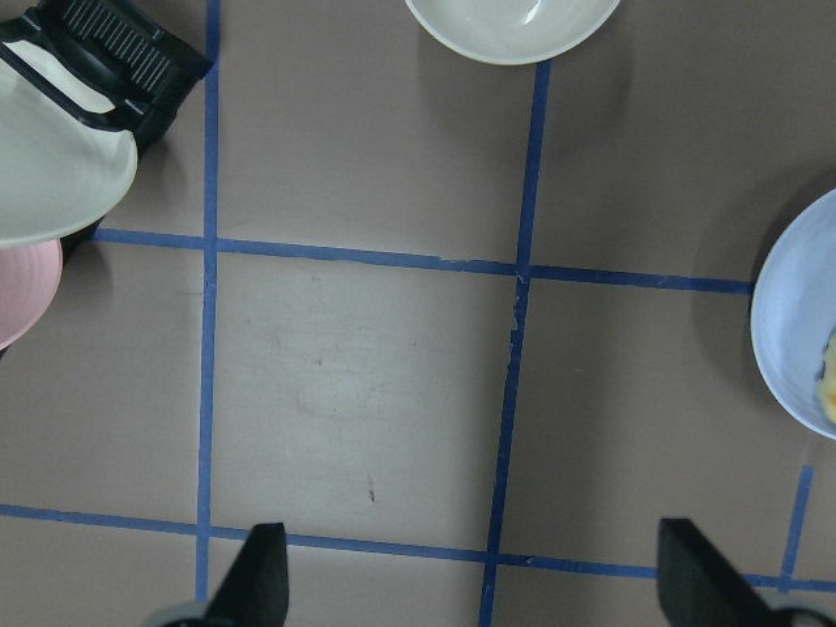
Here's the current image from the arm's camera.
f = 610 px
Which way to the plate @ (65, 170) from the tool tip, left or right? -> left
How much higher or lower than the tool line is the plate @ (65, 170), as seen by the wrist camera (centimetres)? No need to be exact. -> up by 13
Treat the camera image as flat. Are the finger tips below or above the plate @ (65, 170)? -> below
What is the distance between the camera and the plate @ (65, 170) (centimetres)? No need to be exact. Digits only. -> 41
